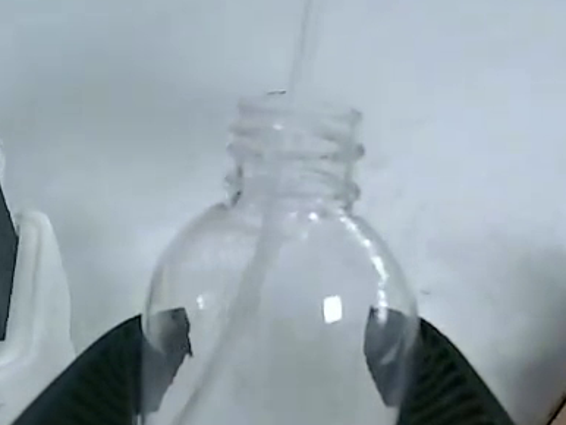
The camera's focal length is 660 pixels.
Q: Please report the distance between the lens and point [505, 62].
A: 0.425 metres
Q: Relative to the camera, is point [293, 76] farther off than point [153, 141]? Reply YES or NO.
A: YES
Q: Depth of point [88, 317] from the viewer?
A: 0.263 metres
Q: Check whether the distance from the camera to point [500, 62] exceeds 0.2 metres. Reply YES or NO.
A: YES
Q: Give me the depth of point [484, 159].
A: 0.352 metres
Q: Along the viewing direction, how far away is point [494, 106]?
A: 0.389 metres
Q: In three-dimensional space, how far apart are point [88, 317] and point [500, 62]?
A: 0.303 metres
